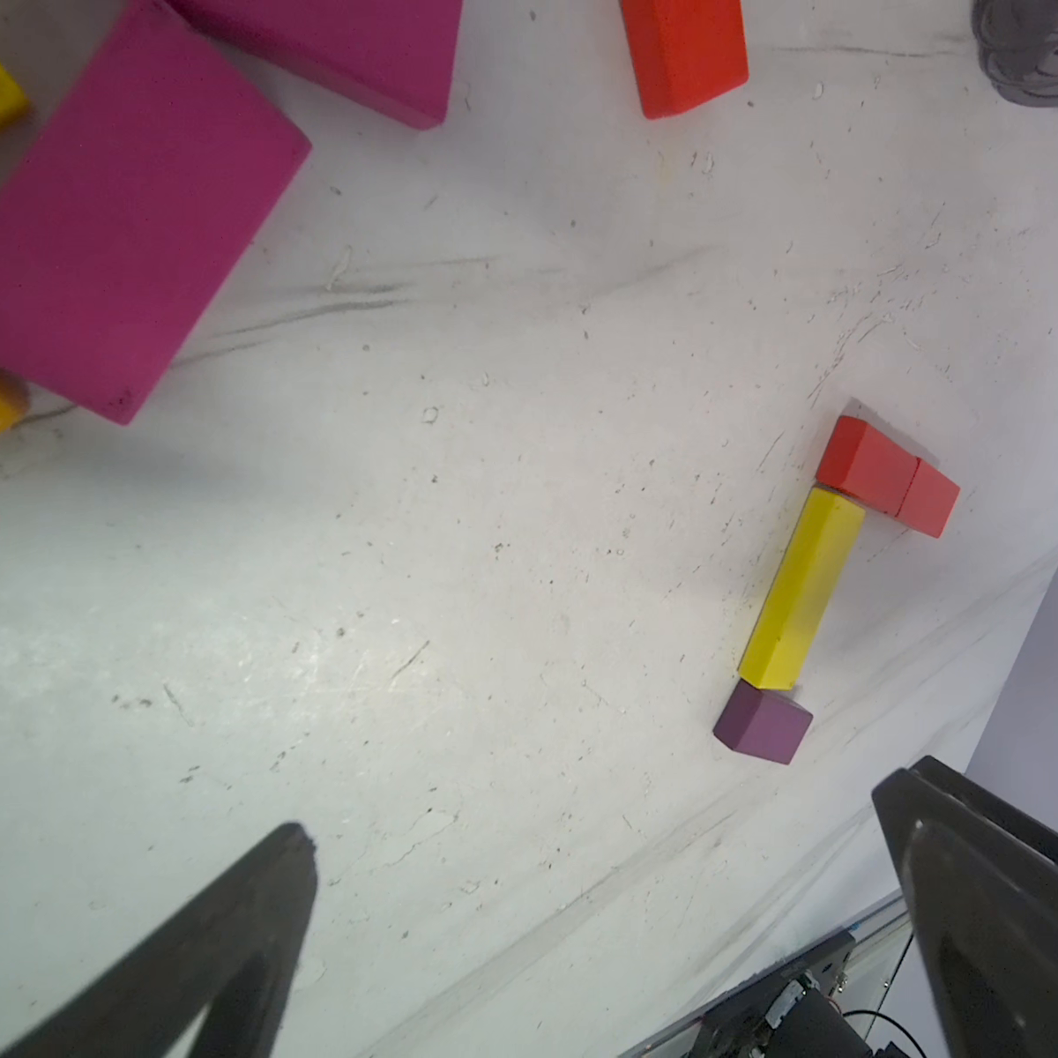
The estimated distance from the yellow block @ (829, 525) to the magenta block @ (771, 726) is 9.6 cm.
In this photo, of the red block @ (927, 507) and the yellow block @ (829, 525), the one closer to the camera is the yellow block.
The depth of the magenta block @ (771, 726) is 28.7 cm.
